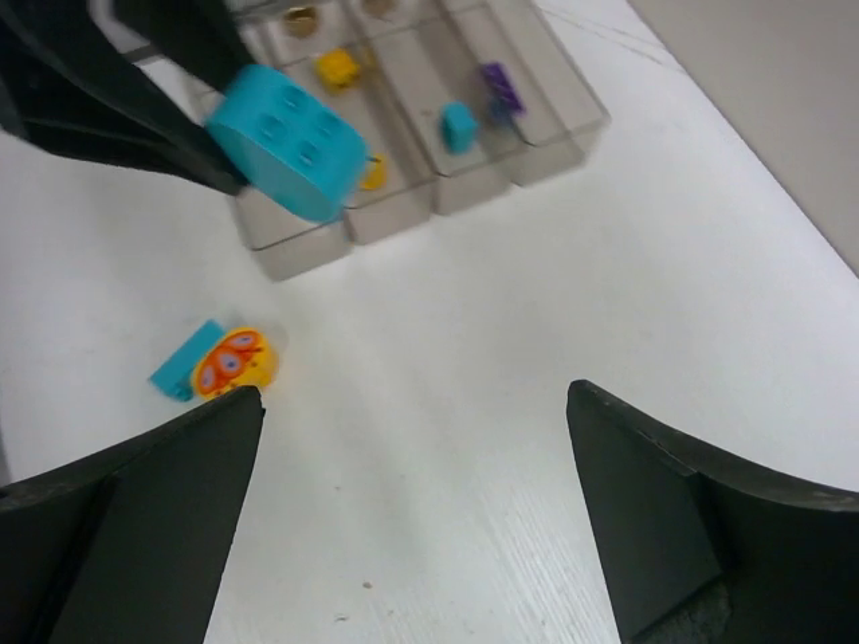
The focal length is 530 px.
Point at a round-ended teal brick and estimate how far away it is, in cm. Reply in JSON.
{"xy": [293, 148], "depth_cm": 20.5}
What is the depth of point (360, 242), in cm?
45.8
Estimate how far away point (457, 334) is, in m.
0.439
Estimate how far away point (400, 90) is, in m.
0.521
